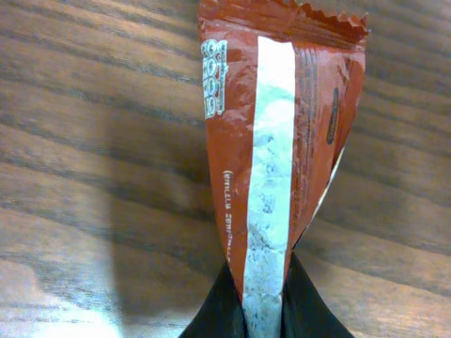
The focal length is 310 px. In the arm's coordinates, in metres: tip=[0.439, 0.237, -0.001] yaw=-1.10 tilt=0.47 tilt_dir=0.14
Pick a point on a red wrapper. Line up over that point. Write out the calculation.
Red wrapper: at (283, 51)
Going straight down, the gripper lands at: (254, 279)
Offset right in the image ≈ 0.002 m
Offset up in the image ≈ 0.062 m
Image right, in the arm's axes = (cos(yaw), sin(yaw)) = (cos(-1.10), sin(-1.10)) = (0.454, -0.891)
Image up, in the arm's axes = (-sin(yaw), cos(yaw)) = (0.891, 0.454)
Move = offset right · image right + offset up · image up = 0.002 · (0.454, -0.891) + 0.062 · (0.891, 0.454) = (0.056, 0.026) m
Target = tip + move = (0.439, 0.237) + (0.056, 0.026) = (0.495, 0.263) m
Distance to move = √(0.056² + 0.026²) = 0.062 m
Lined up to begin with (within 0.02 m)? 0.062 ≥ 0.02, so no
